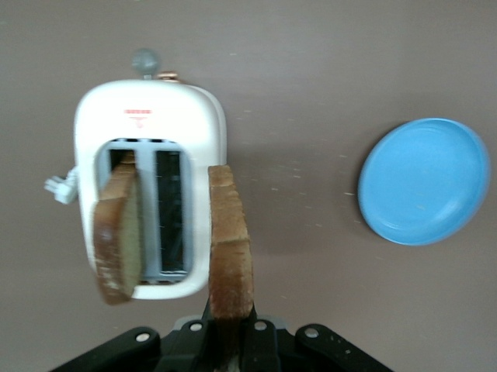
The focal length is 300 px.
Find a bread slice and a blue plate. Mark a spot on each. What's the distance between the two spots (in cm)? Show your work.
Bread slice: pixel (116, 213), depth ≈ 22.3 cm
Blue plate: pixel (425, 174), depth ≈ 46.3 cm
Offset in the image plane ≈ 37.2 cm
Depth offset = 46.3 - 22.3 = 24.0 cm
Total distance = √(offset in the image plane² + depth offset²) = √(37.2² + 24.0²) = 44.3 cm
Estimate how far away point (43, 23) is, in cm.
37.5
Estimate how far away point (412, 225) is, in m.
0.483
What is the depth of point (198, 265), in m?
0.303
